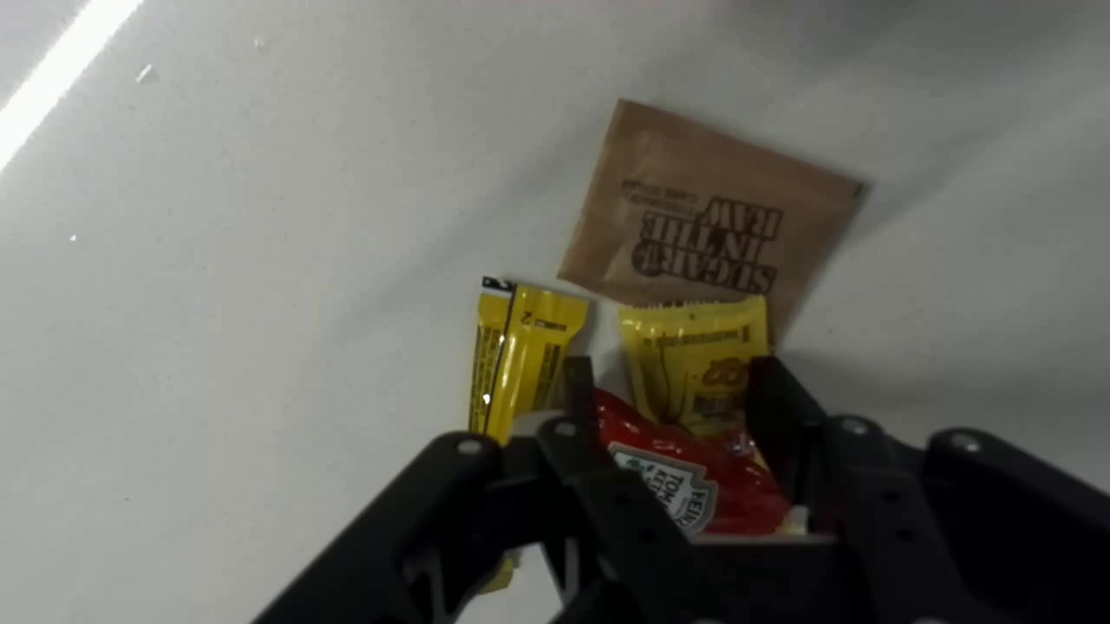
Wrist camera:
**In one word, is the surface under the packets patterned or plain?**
Plain

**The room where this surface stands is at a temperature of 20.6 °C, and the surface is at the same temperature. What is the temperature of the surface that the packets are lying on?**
20.6 °C

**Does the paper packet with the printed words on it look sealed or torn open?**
It looks sealed.

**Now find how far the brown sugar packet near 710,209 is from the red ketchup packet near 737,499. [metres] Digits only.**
0.082

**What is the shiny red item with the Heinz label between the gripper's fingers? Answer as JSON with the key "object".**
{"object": "ketchup packet"}

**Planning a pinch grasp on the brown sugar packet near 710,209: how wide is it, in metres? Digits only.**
0.043

